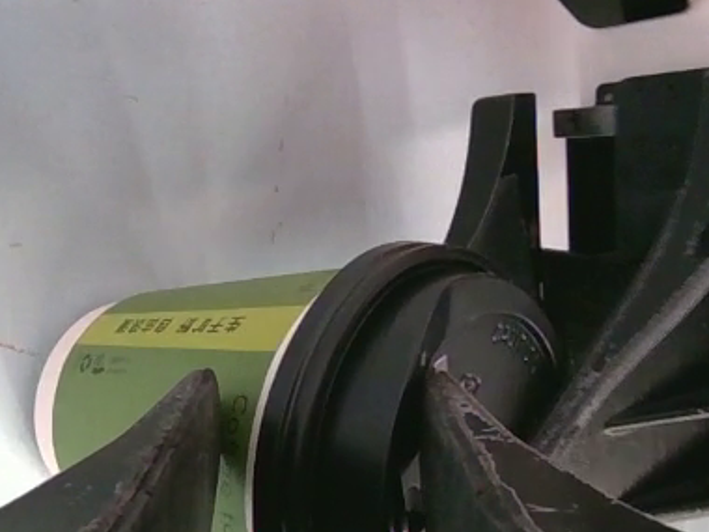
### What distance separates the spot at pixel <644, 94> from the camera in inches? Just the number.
8.6

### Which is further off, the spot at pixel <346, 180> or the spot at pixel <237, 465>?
spot at pixel <346, 180>

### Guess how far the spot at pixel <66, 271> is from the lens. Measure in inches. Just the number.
8.7

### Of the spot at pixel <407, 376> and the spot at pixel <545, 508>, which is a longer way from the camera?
spot at pixel <407, 376>

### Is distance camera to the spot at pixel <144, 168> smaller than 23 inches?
Yes

